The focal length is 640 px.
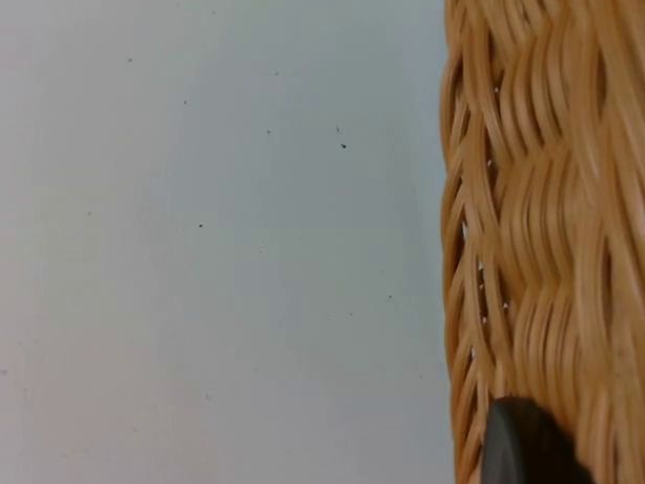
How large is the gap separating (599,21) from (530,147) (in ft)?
0.08

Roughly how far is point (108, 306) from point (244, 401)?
78mm

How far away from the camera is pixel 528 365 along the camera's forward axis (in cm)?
10.6

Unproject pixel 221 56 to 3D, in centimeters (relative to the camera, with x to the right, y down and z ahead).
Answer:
(-5.5, -10.2, 35.8)

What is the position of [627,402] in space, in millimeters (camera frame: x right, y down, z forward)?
(38, 20, 82)

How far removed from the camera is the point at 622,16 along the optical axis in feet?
0.28

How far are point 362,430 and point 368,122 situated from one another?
0.582 feet

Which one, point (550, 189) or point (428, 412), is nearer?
point (550, 189)

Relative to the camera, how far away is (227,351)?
31.3cm

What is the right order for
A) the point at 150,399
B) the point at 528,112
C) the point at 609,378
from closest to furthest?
the point at 609,378 → the point at 528,112 → the point at 150,399

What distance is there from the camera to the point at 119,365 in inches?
11.52

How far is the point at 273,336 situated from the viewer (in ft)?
1.06

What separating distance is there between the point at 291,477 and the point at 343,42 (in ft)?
0.82

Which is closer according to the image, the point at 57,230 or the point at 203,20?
the point at 57,230

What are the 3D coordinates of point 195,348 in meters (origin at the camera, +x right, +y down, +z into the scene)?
(-0.061, 0.051, 0.308)

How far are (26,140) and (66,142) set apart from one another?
1.7 cm

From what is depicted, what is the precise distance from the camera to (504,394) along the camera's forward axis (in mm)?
112

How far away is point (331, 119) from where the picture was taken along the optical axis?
37.6 cm

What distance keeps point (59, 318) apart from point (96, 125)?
96 millimetres

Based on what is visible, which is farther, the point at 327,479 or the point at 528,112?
the point at 327,479

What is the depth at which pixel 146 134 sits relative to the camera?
328 millimetres

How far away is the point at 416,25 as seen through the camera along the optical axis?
1.381 ft

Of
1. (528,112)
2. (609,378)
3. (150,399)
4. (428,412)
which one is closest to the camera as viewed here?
(609,378)
